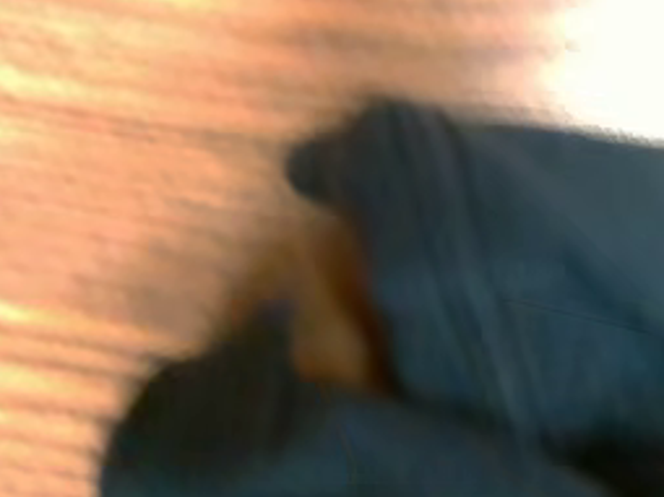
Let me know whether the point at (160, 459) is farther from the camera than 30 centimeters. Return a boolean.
False

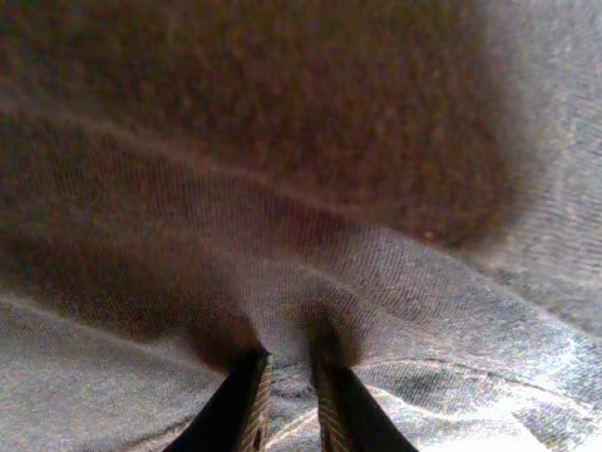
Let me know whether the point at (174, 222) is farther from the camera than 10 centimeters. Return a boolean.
False

